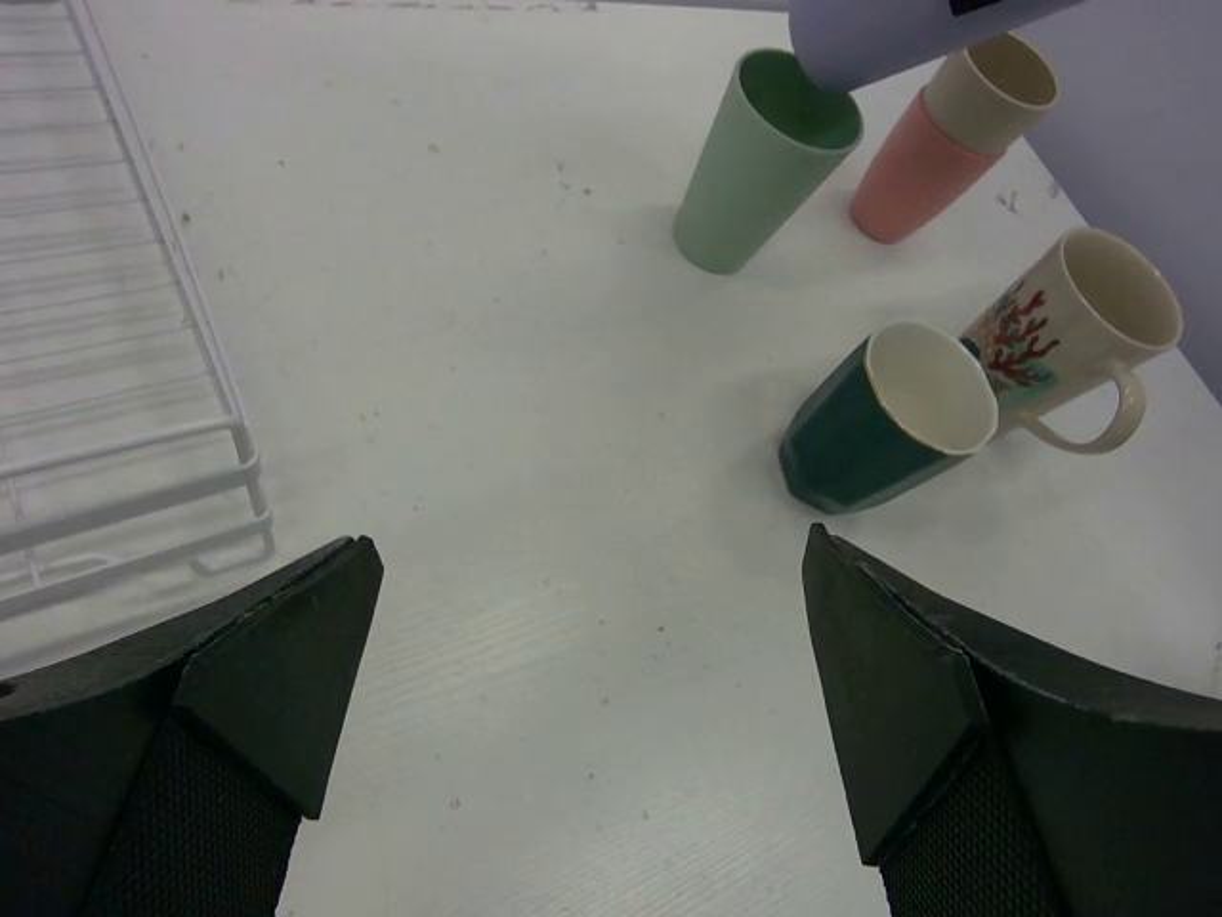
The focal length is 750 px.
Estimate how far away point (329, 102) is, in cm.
48.7
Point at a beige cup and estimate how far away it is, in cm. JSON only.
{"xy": [990, 90], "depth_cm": 48.1}
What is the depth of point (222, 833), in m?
0.096
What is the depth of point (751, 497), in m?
0.458
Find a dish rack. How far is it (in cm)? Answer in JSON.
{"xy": [128, 459], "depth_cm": 35.2}
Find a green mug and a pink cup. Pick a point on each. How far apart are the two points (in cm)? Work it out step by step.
Green mug: at (905, 409), depth ≈ 40.6 cm
Pink cup: at (923, 170), depth ≈ 54.5 cm
Difference across the image ≈ 19.8 cm
Depth difference = 54.5 - 40.6 = 13.9 cm
Straight-line distance = √(difference across the image² + depth difference²) = √(19.8² + 13.9²) = 24.2 cm
